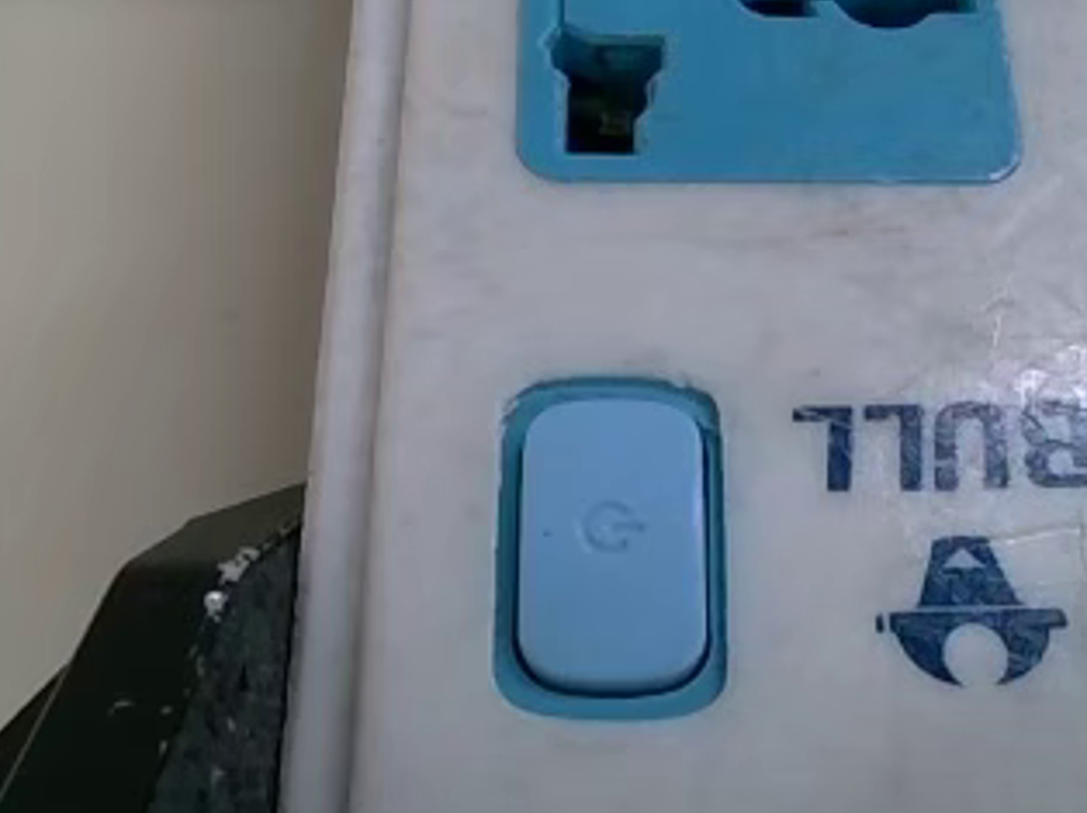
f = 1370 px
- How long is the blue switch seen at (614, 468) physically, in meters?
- 0.018 m.
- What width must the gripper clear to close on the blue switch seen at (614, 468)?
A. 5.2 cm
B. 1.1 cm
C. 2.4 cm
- B.
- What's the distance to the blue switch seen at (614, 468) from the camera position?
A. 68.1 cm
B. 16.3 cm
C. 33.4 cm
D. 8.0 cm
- D.
